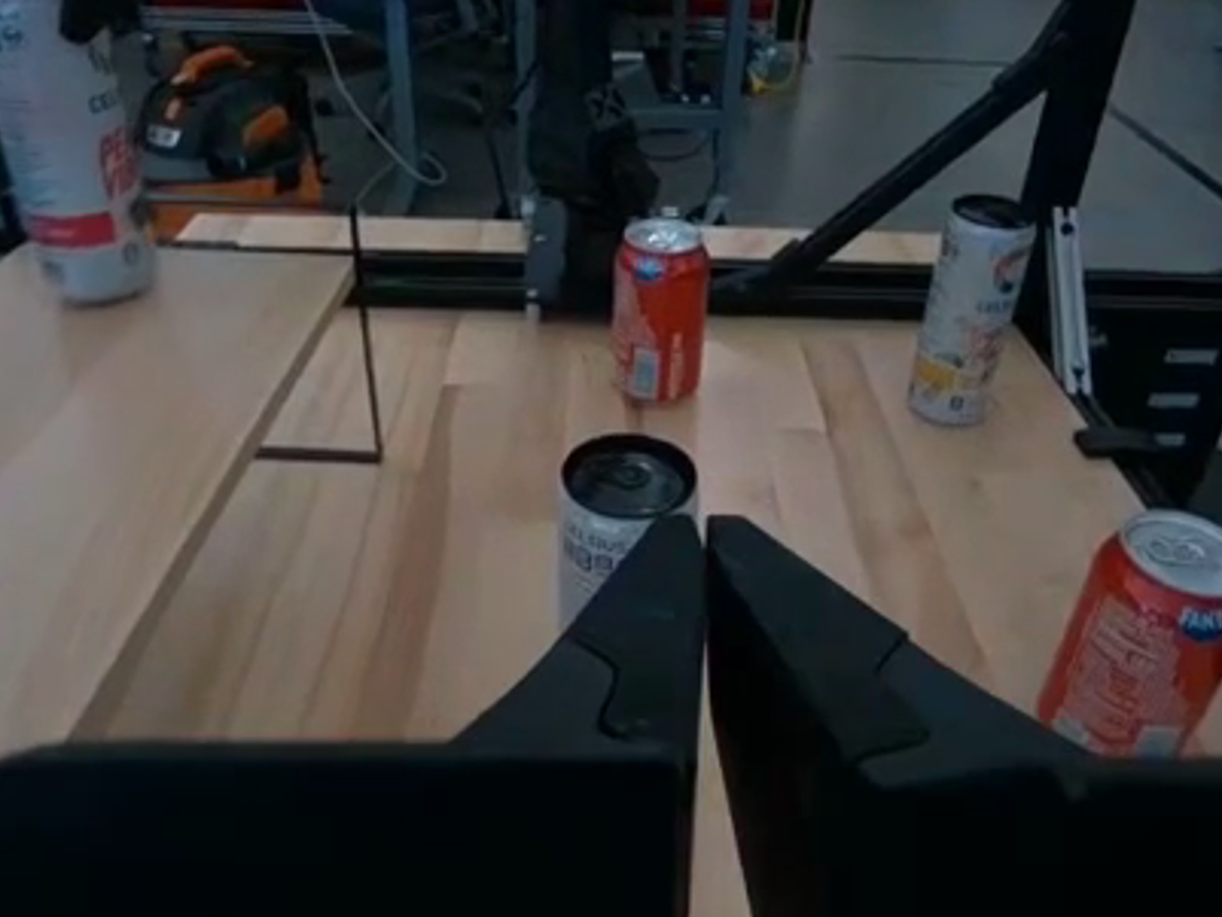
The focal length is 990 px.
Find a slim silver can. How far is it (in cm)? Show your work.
Location: (985, 236)
Edges: (936, 422), (1000, 200)
Size in the image = √((1000 − 936)² + (422 − 200)²) = 231 px
Physical size ≈ 16.0 cm
Depth = focal length × physical size / size in the image = 990 × 16.0 / 231 = 68.6 cm
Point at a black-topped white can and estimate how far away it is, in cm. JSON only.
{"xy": [629, 470], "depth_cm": 40.0}
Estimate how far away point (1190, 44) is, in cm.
512.9
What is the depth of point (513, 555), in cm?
58.3
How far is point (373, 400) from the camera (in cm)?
69.1
